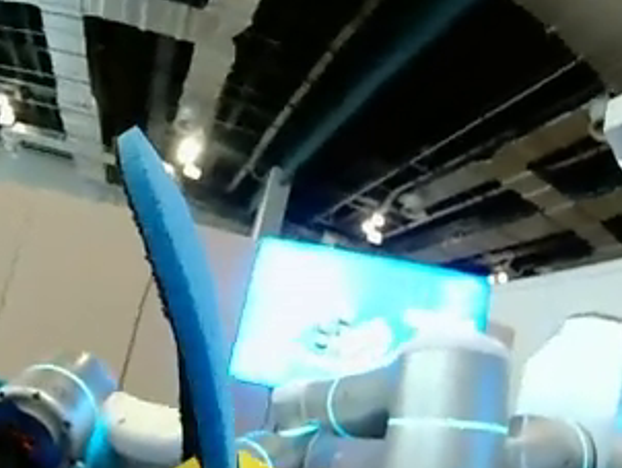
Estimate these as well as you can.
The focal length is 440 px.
**Question:** Judge whether the spot at pixel (29,312) lies more than 3 metres away from the camera. Yes or no?
**Answer:** no

**Question:** Q: distance between the spot at pixel (355,229) and the spot at pixel (470,256) in m?
**Answer:** 2.49 metres

**Question:** Judge whether the spot at pixel (470,256) lies more than 4.8 metres away from the camera. Yes or no?
**Answer:** yes

**Question:** The spot at pixel (425,431) — depth in m?
**Answer:** 0.34 metres

**Question:** I'm trying to tell which is farther from the camera, the spot at pixel (355,229) or the spot at pixel (301,256).
**Answer:** the spot at pixel (355,229)

**Question:** Please compute the straight-line distance between the spot at pixel (425,431) and the spot at pixel (128,225). Report lengths in m.
**Answer:** 2.03 metres

**Question:** I'd like the distance from the camera to the spot at pixel (17,390). Report lengths in m.
**Answer:** 0.28 metres

**Question:** The spot at pixel (29,312) is how far from the spot at pixel (301,256) in m?
**Answer:** 1.38 metres

